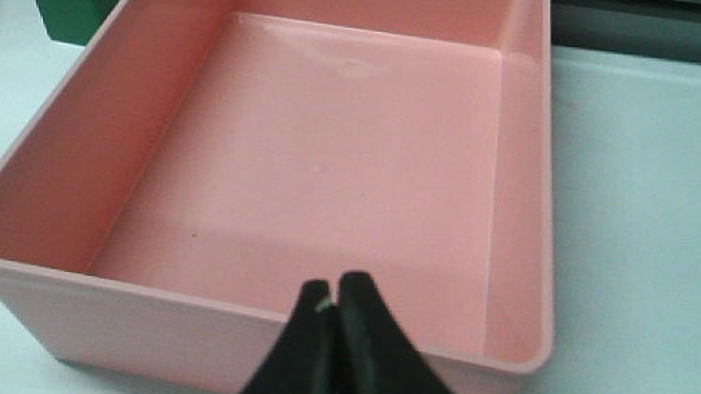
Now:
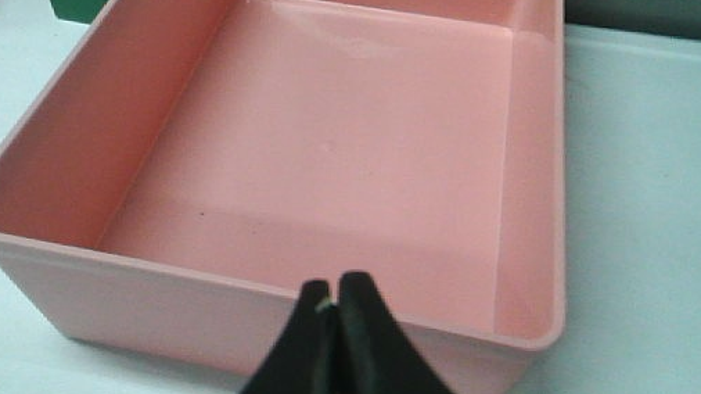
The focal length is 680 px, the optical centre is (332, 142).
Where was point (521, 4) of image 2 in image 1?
[510, 27]
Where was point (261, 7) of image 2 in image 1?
[253, 29]
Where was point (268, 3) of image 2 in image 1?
[260, 24]
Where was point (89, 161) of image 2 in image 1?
[81, 183]
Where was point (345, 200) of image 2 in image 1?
[337, 221]
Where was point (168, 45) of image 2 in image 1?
[161, 67]
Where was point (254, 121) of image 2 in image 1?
[246, 142]
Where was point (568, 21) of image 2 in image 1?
[556, 43]
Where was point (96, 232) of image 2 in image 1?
[88, 254]
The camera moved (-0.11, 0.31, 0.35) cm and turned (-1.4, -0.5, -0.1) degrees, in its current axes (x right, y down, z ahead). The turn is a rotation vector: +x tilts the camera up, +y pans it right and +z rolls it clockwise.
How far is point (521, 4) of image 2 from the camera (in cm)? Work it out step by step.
Match in image 1: (510, 27)
Lens distortion: small
Corrected for the turn = (510, 27) rotated by (1.4, 0.5, 0.1) degrees = (517, 10)
Shift in y = 10 - 4 = 6 px, too small to triangulate
Depth by eye ≈ 48.9 cm
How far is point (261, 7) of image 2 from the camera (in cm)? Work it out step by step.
Match in image 1: (253, 29)
Lens distortion: small
Corrected for the turn = (253, 29) rotated by (1.4, 0.5, 0.1) degrees = (259, 12)
Shift in y = 12 - 7 = 5 px, too small to triangulate
Depth by eye ≈ 52.6 cm
